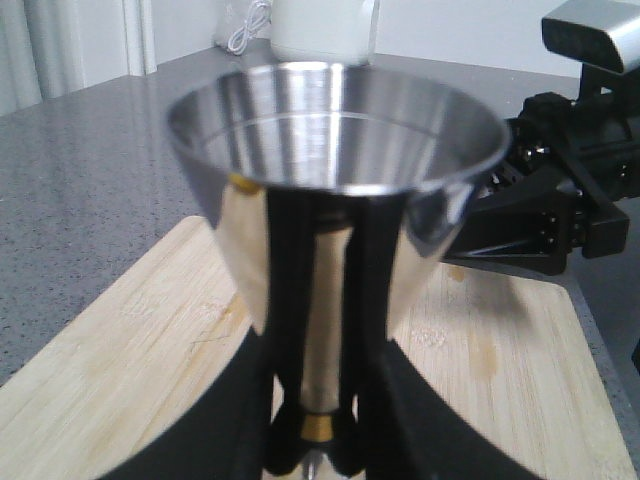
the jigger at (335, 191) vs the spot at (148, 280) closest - The jigger at (335, 191).
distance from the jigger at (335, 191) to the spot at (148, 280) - 27.0 cm.
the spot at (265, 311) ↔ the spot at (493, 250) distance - 20.5 cm.
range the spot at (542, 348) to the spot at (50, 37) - 69.4 cm.
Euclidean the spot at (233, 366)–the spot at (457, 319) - 23.2 cm.
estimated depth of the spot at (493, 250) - 25.5 cm.
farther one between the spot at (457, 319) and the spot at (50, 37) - The spot at (50, 37).
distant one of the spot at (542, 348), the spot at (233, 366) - The spot at (542, 348).
